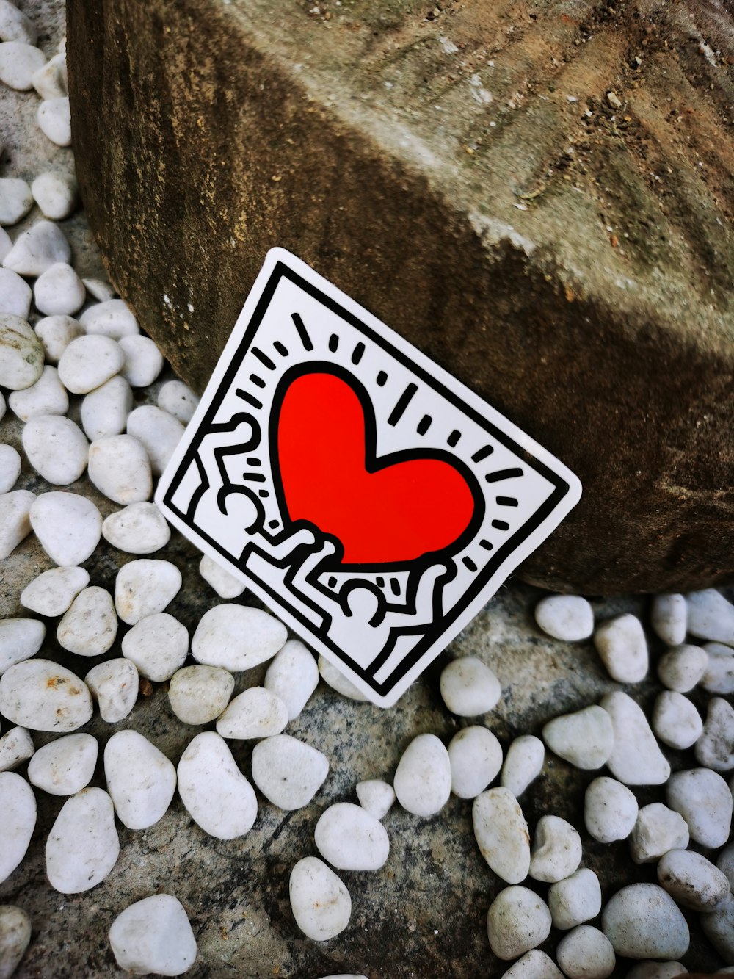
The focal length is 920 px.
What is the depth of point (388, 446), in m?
0.164
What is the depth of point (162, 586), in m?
0.191
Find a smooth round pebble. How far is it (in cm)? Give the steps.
Location: (82, 842)
Opposite edges: (67, 893), (97, 789)
Apparent span = √((97 - 67)² + (893 - 789)²) = 108 px
Actual span ≈ 1.9 cm
Depth = focal length × actual span / apparent span = 920 × 1.9 / 108 = 16.2 cm
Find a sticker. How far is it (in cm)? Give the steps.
Location: (355, 479)
Opposite edges: (234, 331), (469, 620)
Apparent span = √((469 - 234)² + (620 - 331)²) = 372 px
Actual span ≈ 6.9 cm
Depth = focal length × actual span / apparent span = 920 × 6.9 / 372 = 17.1 cm
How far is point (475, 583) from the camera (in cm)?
17.0
